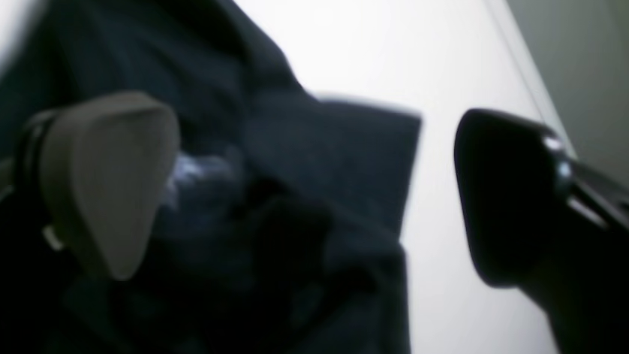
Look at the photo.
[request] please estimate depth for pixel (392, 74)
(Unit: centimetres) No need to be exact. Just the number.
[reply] 31
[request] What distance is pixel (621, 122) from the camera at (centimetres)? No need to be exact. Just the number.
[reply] 58
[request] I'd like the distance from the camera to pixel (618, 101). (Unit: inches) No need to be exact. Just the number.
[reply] 22
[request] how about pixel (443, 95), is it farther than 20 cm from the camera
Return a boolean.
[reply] True
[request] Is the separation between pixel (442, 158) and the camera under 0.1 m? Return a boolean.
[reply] False
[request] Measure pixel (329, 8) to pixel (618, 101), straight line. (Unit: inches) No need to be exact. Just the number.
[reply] 19
